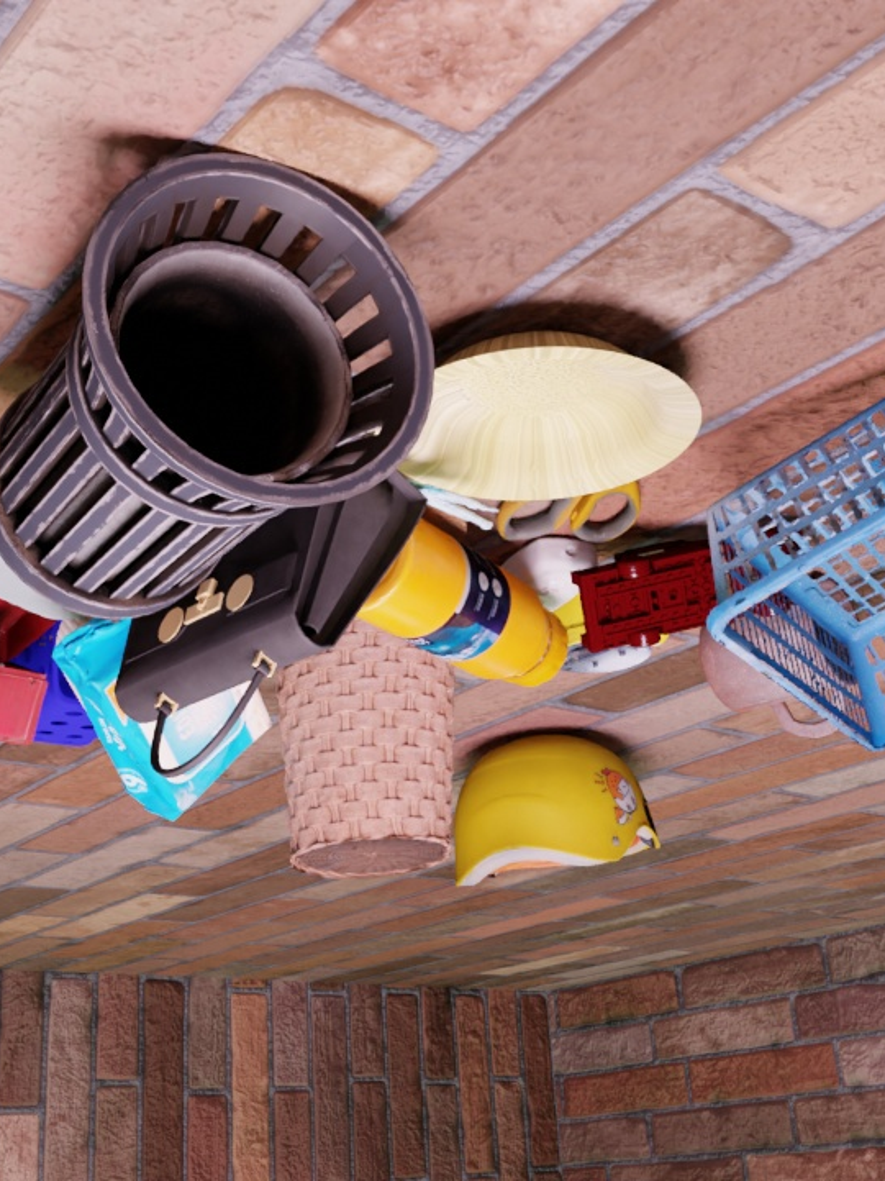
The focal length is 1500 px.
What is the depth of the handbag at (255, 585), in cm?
85.3
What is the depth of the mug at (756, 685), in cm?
121.2
